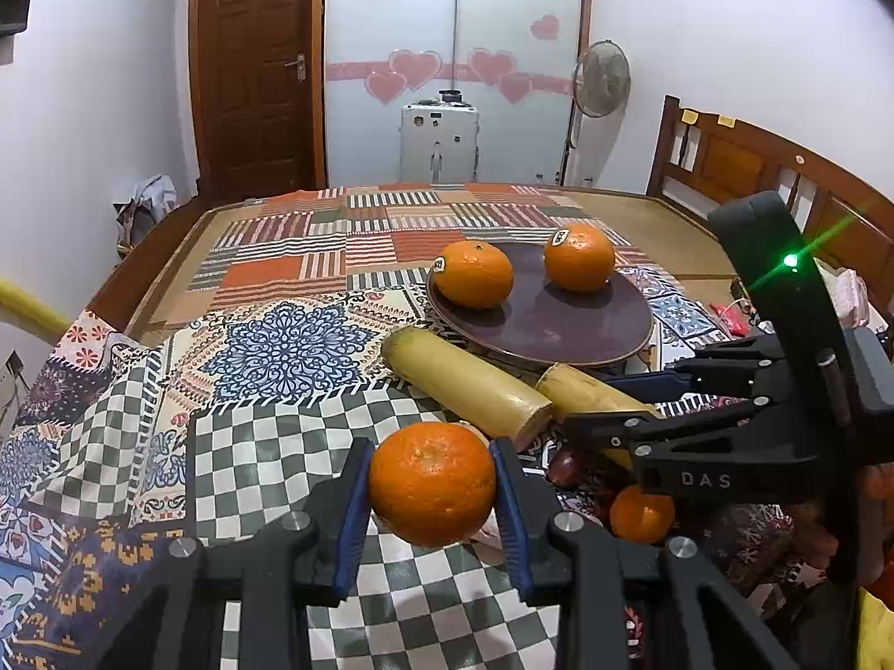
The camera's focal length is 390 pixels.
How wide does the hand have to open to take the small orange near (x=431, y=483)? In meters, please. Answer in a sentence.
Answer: The small orange near (x=431, y=483) is approximately 0.034 m in width.
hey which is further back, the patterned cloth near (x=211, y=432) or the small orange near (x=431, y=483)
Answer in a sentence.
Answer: Of the patterned cloth near (x=211, y=432) and the small orange near (x=431, y=483), the more distant from the viewpoint is the patterned cloth.
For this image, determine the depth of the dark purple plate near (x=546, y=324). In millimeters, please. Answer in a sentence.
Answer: The z-distance from the camera to the dark purple plate near (x=546, y=324) is 303 mm.
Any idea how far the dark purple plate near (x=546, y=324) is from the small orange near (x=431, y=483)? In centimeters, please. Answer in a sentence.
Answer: From the dark purple plate near (x=546, y=324) to the small orange near (x=431, y=483) it is 23.6 cm.
